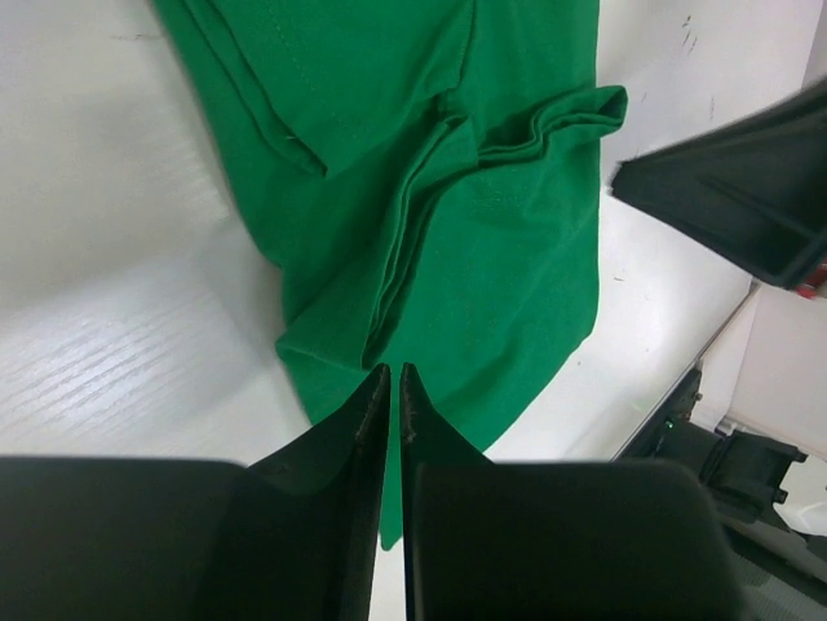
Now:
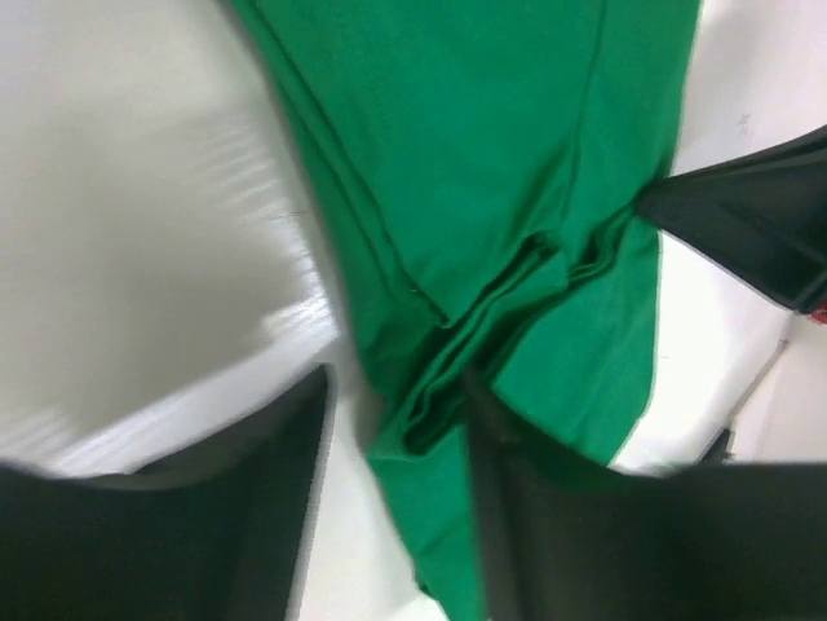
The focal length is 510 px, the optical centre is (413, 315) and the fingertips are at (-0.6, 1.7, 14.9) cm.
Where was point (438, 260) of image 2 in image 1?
[316, 107]
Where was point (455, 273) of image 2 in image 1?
[335, 121]
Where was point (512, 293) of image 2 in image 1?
[422, 170]
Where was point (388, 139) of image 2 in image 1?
out of view
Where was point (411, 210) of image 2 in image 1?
[279, 45]
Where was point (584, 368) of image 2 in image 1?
[510, 264]
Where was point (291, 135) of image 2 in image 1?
out of view
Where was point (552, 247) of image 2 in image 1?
[460, 117]
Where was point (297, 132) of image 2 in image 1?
out of view
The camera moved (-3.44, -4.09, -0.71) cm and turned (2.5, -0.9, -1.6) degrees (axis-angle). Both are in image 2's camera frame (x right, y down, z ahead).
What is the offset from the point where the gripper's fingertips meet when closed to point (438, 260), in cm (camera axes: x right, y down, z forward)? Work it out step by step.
In image 1: (316, 107)
Lens distortion: small
Without the rotation = (316, 107) rotated by (-2.5, 0.9, 1.6) degrees = (331, 131)
Disparity in y = 131 − 260 = -129 px
Pixels from centre = 131 − 315 = -184 px
Depth = (focal length × move down − pixels from centre × move ahead) / disparity = (510 × (-4.09) − (-184) × (-0.71)) / (-129) = (-2085.9 − 130.64) / (-129) = -2216.54 / (-129) = 17.2 cm
Right of the camera = (x − centre x) × depth / focal length = (438 − 413) × 17.2 / 510 = 0.8 cm
Down from the camera = (y − centre y) × depth / focal length = (260 − 315) × 17.2 / 510 = -1.9 cm
Offset = (right, down, depth) − fingertips = (0.8, -1.9, 17.2) − (-0.6, 1.7, 14.9) = (1.4, -3.6, 2.3) cm
Between the fingers? no
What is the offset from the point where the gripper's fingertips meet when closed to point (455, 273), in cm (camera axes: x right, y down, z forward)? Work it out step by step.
In image 1: (335, 121)
Lens distortion: small
Without the rotation = (335, 121) rotated by (-2.5, 0.9, 1.6) degrees = (349, 145)
Disparity in y = 145 − 273 = -128 px
Pixels from centre = 145 − 315 = -170 px
Depth = (focal length × move down − pixels from centre × move ahead) / disparity = (510 × (-4.09) − (-170) × (-0.71)) / (-128) = (-2085.9 − 120.7) / (-128) = -2206.6 / (-128) = 17.2 cm
Right of the camera = (x − centre x) × depth / focal length = (455 − 413) × 17.2 / 510 = 1.4 cm
Down from the camera = (y − centre y) × depth / focal length = (273 − 315) × 17.2 / 510 = -1.4 cm
Offset = (right, down, depth) − fingertips = (1.4, -1.4, 17.2) − (-0.6, 1.7, 14.9) = (2.0, -3.1, 2.3) cm
Between the fingers? no
